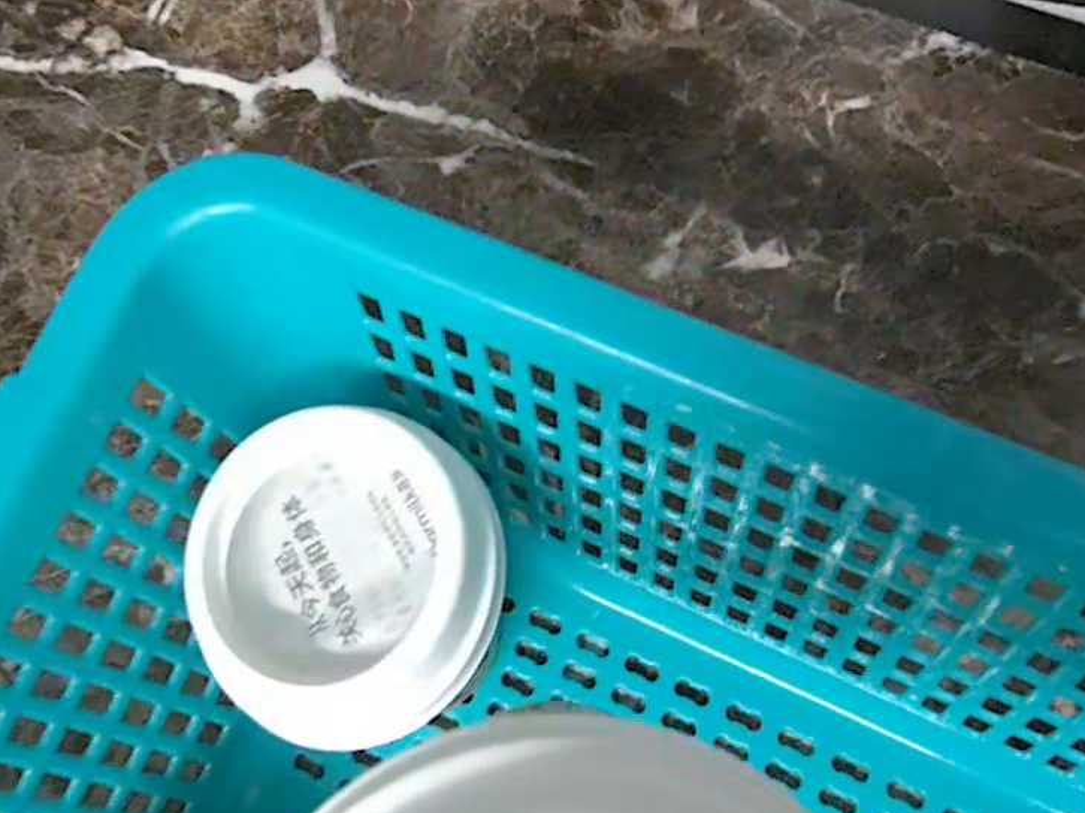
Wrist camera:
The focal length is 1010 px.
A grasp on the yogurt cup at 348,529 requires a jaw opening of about 7 cm.
